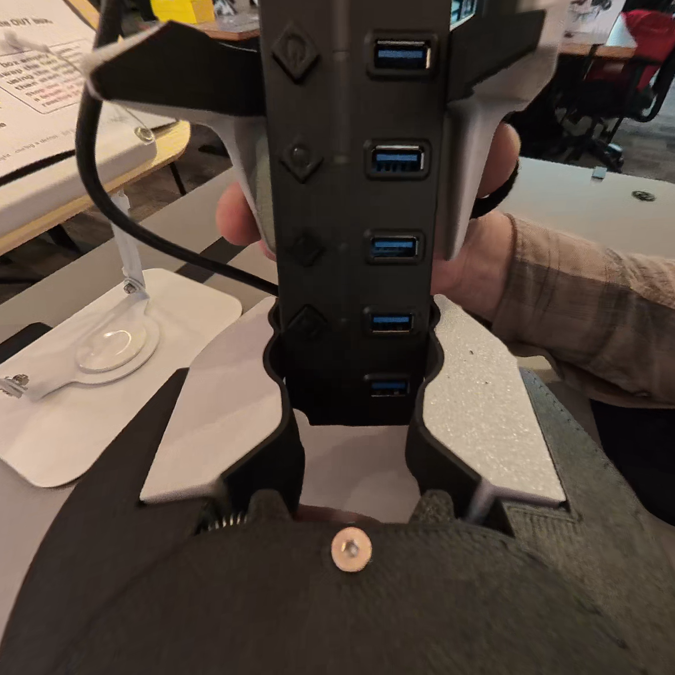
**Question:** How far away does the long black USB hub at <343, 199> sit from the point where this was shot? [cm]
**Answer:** ~8.6 cm

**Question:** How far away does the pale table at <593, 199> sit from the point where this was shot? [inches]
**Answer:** ~19.8 in

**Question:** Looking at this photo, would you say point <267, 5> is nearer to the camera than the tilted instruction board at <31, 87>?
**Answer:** yep

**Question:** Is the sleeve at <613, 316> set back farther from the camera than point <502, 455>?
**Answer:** yep

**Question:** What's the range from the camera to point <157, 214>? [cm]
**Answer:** ~51.3 cm

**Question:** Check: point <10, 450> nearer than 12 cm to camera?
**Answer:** nope

